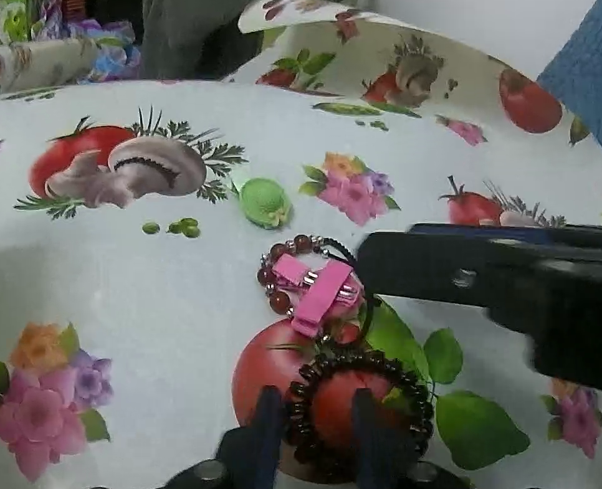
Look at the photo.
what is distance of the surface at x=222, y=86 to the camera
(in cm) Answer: Somewhere near 25.7 cm.
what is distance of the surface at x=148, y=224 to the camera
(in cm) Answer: Somewhere near 16.1 cm.
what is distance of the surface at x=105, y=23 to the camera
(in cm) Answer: Somewhere near 107.5 cm.
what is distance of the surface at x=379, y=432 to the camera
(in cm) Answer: Somewhere near 8.9 cm.
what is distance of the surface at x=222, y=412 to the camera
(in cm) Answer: Somewhere near 11.7 cm.
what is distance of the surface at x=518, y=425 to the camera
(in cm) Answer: Somewhere near 13.8 cm.
